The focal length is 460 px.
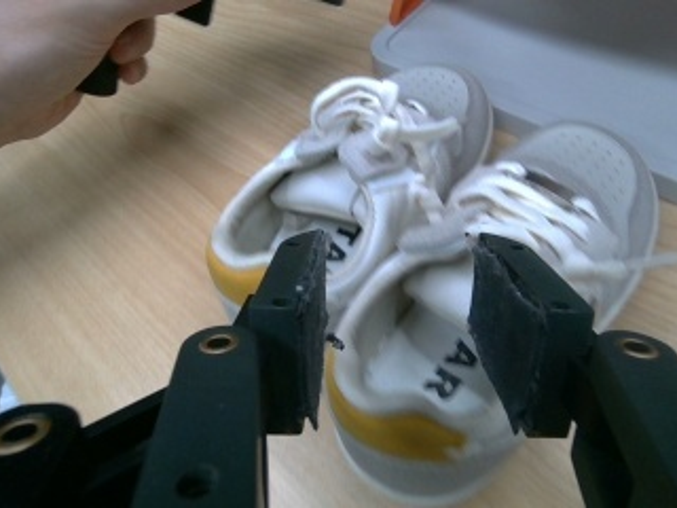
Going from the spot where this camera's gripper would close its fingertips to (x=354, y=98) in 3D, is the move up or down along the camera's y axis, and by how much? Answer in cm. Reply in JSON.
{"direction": "up", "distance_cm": 6.5}

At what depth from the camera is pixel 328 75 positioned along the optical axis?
0.283 meters

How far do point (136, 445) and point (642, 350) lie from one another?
3.09 inches

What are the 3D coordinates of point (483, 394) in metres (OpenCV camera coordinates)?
(0.046, 0.044, 0.142)

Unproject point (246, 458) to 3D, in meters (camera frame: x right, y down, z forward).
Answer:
(-0.010, 0.023, 0.052)

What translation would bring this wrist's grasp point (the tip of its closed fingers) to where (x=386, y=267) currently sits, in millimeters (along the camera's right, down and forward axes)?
(0, -4, 31)

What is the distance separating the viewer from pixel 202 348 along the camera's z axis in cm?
7.2

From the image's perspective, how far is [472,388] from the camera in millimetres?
147

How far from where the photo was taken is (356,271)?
0.145m

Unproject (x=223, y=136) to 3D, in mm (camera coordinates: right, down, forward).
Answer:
(-69, -70, 278)

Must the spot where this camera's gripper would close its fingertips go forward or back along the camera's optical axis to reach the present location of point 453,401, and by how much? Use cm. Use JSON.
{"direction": "forward", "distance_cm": 3.5}

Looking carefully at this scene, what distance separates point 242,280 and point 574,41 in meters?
0.215

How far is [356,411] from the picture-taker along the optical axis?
4.73 inches

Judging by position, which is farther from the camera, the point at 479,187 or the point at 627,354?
the point at 479,187

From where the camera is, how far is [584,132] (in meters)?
0.172

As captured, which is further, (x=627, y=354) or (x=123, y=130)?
(x=123, y=130)

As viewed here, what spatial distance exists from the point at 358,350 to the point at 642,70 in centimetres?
20.2

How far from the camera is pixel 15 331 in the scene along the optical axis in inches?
9.47

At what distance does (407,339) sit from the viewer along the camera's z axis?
0.159 meters

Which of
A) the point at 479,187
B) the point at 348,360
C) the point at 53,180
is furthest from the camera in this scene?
the point at 53,180

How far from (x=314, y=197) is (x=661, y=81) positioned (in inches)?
7.01

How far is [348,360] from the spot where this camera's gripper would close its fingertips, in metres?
0.029

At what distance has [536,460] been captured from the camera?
0.154m

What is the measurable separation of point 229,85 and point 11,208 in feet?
0.505

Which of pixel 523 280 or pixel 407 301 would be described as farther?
pixel 407 301

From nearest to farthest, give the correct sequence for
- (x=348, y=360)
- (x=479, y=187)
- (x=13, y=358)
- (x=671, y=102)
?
1. (x=348, y=360)
2. (x=479, y=187)
3. (x=671, y=102)
4. (x=13, y=358)
